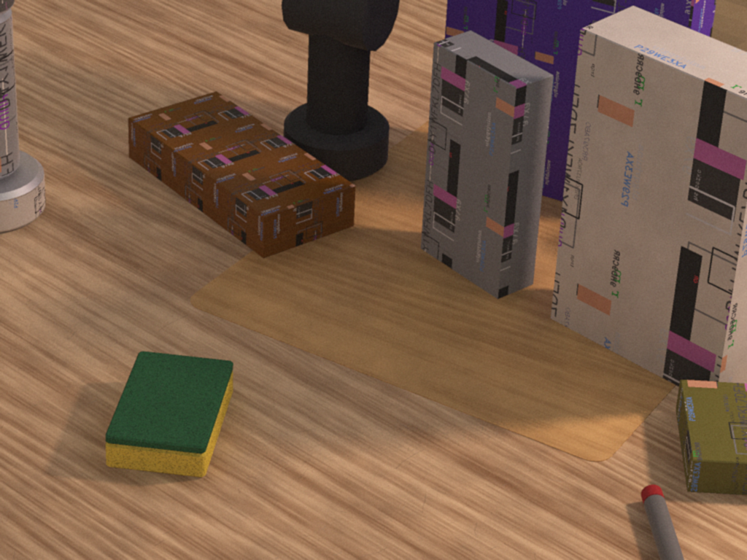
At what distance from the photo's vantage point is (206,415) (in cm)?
137.7

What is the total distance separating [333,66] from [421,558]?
49.3 cm

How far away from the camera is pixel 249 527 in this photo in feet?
4.337

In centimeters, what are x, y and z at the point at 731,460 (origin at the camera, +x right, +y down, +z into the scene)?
(23.0, 11.6, 135.8)

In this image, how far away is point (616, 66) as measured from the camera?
140.4 centimetres

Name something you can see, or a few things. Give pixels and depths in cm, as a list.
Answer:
- sponge (170, 414): 137.6 cm

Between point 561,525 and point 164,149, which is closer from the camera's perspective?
point 561,525

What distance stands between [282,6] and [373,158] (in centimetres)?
14.5

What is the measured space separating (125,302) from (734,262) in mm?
441

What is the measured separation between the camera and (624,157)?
1429 millimetres

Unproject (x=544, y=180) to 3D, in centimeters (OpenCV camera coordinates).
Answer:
(13.6, -7.9, 168.3)

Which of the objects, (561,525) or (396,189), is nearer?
(561,525)

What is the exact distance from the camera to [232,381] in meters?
1.434

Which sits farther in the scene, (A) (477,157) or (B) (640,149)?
(A) (477,157)

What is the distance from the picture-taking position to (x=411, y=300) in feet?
5.092

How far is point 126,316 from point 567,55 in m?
0.394

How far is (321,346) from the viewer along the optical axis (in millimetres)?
1495

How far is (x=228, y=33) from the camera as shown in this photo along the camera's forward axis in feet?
6.298
